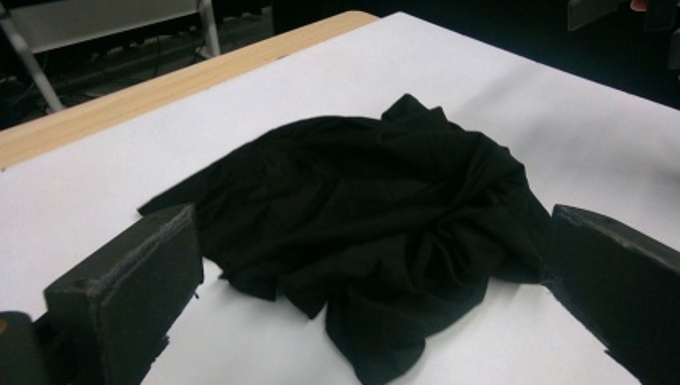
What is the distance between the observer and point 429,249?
22.5 cm

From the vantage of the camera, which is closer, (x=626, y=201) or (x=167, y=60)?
(x=626, y=201)

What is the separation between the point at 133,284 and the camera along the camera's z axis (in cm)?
6.1

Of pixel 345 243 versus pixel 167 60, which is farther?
pixel 167 60

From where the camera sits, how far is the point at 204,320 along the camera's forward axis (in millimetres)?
222

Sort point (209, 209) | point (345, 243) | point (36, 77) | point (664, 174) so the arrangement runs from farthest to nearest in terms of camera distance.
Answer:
point (36, 77), point (664, 174), point (209, 209), point (345, 243)

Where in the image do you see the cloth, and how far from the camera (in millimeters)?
[377, 233], 216 millimeters

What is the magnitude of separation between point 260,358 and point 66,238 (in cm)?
17.3

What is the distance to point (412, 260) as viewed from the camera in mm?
223

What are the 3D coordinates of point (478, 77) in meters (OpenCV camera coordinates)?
(0.189, -0.157, 0.474)

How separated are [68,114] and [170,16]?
58.90 inches

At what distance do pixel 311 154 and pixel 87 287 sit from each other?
0.264m

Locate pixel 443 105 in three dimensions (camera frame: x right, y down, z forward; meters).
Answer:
(0.126, -0.107, 0.423)

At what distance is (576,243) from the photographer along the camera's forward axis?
2.92 inches

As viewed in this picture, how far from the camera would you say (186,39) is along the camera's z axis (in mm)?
1958

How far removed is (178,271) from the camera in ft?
0.250

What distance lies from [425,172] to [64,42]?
64.81 inches

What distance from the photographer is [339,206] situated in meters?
0.231
